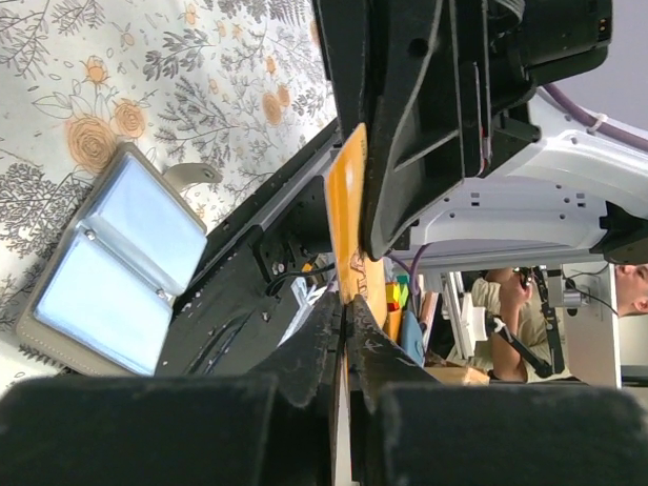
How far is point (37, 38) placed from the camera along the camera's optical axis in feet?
0.95

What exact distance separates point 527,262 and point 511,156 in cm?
43.8

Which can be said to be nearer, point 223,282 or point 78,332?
point 78,332

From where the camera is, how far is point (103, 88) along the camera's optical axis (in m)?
0.33

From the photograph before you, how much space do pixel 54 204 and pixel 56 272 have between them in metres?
0.05

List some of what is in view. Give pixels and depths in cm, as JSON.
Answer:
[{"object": "card", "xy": [346, 214], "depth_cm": 13.9}]

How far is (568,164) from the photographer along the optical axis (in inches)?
13.37

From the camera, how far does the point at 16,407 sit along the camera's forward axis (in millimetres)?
34

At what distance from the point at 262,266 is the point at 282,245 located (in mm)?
44

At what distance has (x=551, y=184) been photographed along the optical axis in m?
0.44

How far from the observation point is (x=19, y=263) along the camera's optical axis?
10.52 inches

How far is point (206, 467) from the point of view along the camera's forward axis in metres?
0.03

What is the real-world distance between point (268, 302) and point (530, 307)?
1.38 m

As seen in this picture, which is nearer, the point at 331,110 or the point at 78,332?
the point at 78,332

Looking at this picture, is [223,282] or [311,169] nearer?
[223,282]

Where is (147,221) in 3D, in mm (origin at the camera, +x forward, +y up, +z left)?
(345, 16, 131)

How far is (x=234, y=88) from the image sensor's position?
479 mm

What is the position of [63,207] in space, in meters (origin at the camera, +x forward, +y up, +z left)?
(0.295, 0.022, 0.165)
